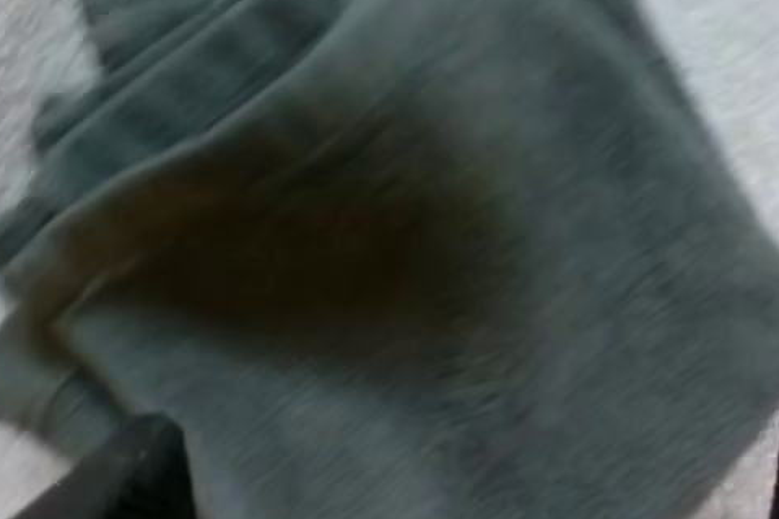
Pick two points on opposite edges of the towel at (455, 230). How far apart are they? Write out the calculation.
Actual span ~ 17.1 cm
Opposite edges: (59, 448), (690, 101)
Span in the image = sqrt((690 - 59)**2 + (448 - 101)**2) = 720 px
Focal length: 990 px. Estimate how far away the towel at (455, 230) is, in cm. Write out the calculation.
Depth = focal length * actual span / span in the image = 990 * 17.1 / 720 = 23.5 cm
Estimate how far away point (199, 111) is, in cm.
21.9
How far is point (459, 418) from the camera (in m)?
0.228
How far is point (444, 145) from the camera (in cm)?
21.1
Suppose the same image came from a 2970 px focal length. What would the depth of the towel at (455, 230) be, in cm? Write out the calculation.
Depth = focal length * actual span / span in the image = 2970 * 17.1 / 720 = 70.5 cm
